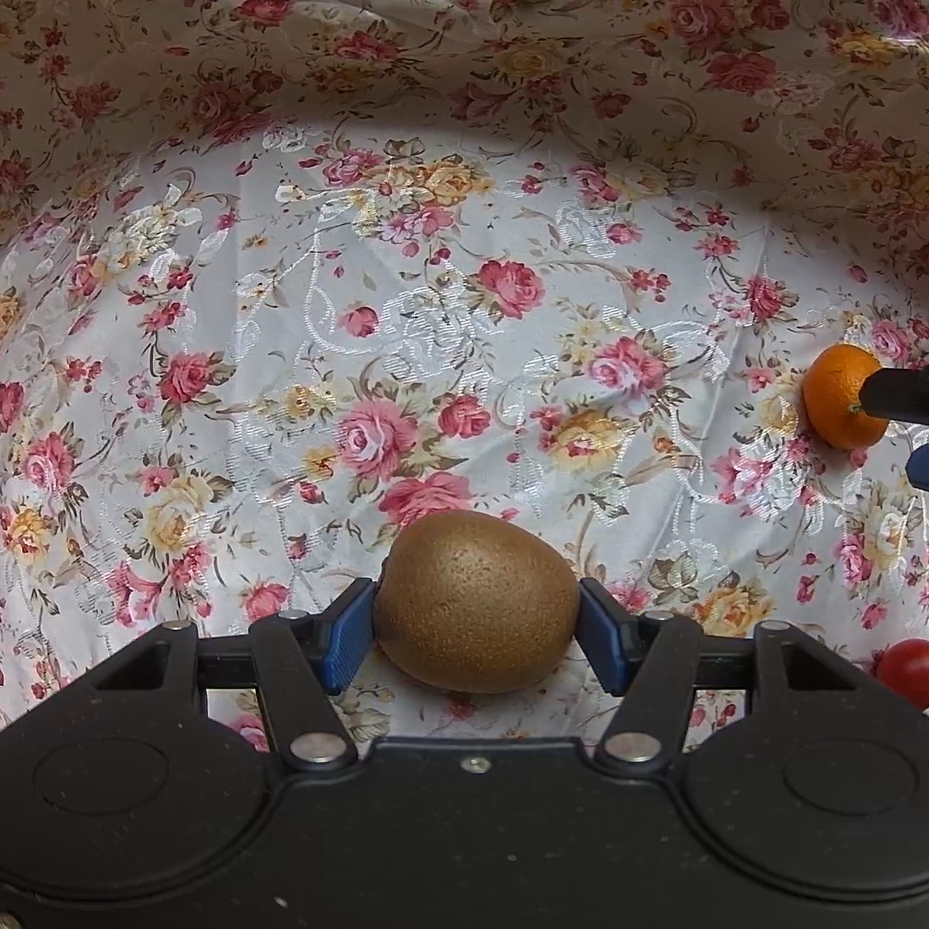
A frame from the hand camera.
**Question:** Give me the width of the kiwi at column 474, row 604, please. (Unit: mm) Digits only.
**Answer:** 50

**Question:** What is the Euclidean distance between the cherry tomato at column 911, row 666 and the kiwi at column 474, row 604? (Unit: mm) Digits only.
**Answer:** 183

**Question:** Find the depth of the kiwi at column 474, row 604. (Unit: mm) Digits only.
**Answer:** 121

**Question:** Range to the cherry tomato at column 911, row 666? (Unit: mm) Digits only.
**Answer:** 150

